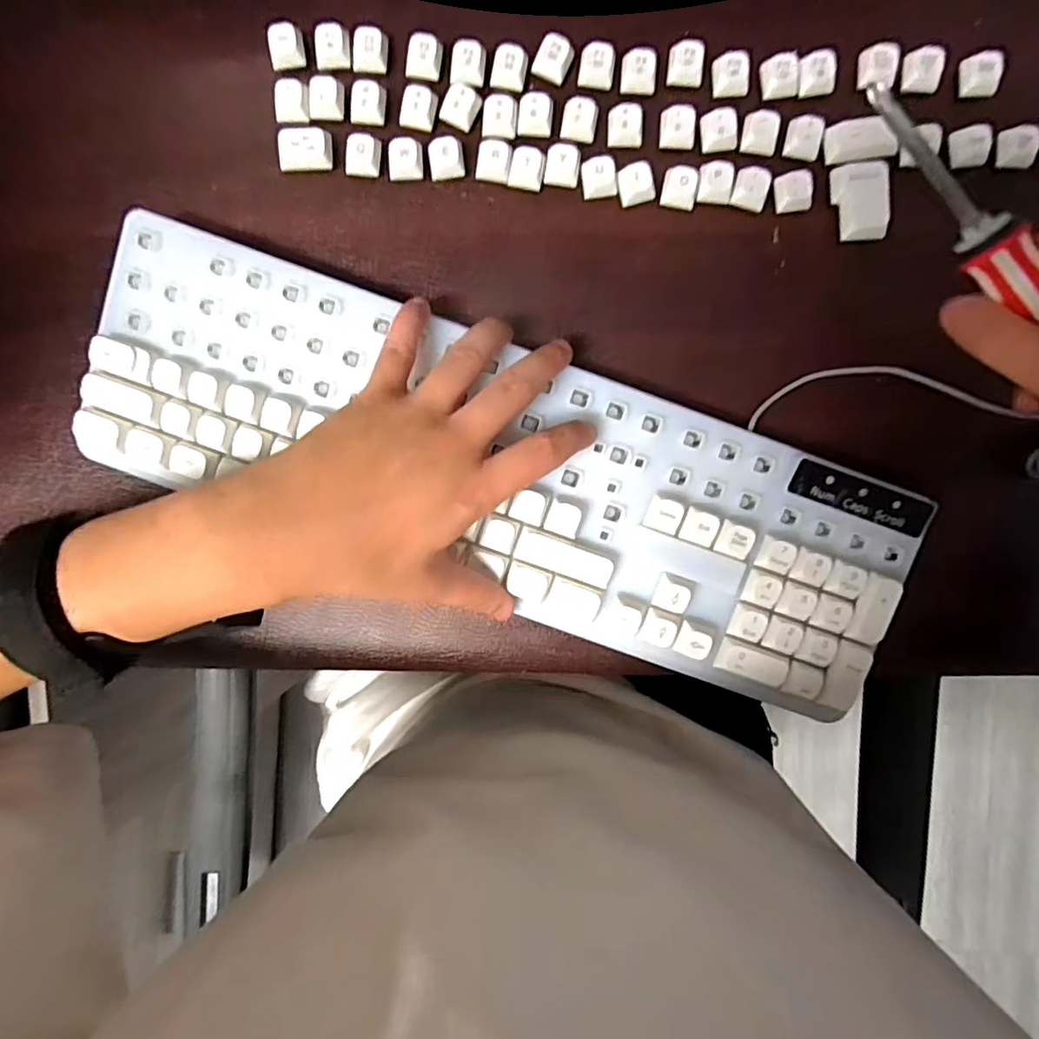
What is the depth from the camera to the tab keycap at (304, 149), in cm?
29.3
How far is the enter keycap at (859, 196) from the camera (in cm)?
29.0
